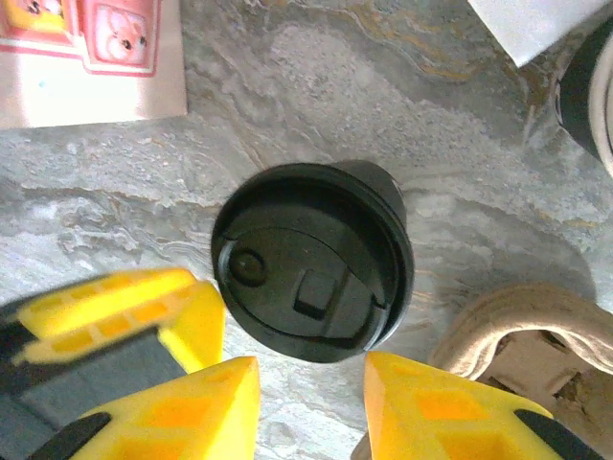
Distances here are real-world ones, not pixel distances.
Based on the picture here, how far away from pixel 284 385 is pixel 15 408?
0.26 m

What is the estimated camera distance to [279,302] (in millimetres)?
153

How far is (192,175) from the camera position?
0.30 metres

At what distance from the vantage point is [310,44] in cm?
23.6

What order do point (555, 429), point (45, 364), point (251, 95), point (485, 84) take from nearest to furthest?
1. point (555, 429)
2. point (45, 364)
3. point (485, 84)
4. point (251, 95)

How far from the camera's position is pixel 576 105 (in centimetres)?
14.9

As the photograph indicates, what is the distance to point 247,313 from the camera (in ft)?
0.53

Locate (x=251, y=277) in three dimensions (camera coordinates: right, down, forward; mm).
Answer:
(-23, 19, 154)

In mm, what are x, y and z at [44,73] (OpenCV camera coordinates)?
(-127, -76, 178)

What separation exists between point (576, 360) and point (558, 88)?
5.97 inches

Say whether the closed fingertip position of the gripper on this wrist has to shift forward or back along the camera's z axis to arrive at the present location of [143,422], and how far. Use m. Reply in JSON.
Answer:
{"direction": "back", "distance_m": 0.030}

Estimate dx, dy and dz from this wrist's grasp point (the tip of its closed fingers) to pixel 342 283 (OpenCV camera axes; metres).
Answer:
(0.012, -0.015, 0.049)

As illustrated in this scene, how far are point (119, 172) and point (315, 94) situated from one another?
18.7 cm

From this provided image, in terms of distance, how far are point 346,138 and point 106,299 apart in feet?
0.56

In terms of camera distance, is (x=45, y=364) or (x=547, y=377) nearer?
(x=45, y=364)

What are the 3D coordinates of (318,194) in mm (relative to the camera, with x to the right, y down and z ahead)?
(4, -14, 139)

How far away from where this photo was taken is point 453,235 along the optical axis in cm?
24.4

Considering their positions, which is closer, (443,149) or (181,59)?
(443,149)

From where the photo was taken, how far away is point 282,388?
0.34 m

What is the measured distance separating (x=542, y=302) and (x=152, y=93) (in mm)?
260

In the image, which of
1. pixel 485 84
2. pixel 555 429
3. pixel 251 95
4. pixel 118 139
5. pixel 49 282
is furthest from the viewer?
pixel 49 282

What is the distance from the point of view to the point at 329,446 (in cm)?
34.0

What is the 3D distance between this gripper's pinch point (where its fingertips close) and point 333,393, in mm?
249

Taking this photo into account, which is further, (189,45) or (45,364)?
(189,45)

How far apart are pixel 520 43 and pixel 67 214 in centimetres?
38.3

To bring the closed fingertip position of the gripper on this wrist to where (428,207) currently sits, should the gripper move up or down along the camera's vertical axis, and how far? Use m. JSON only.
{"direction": "up", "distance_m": 0.050}

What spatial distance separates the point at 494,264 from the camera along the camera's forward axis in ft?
0.79
